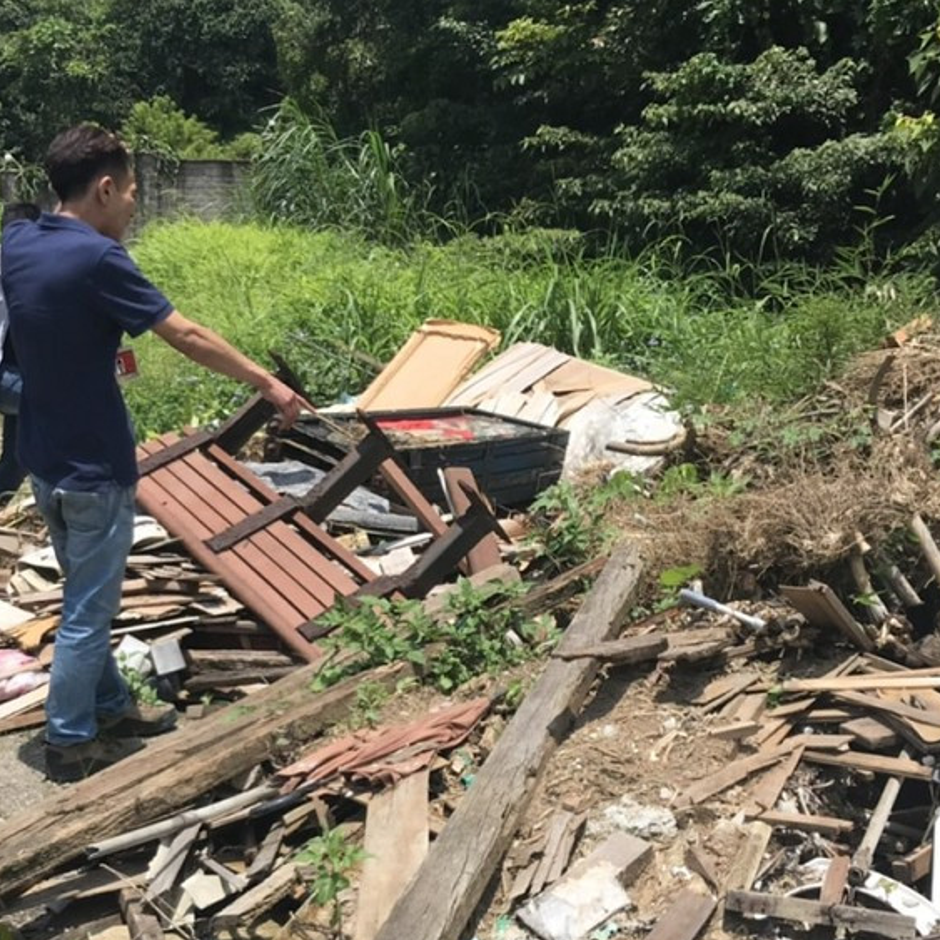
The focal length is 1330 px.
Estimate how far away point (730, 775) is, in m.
4.20
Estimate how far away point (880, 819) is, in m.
4.05
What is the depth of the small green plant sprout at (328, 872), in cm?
378.1
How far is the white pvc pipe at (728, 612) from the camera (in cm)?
482.8
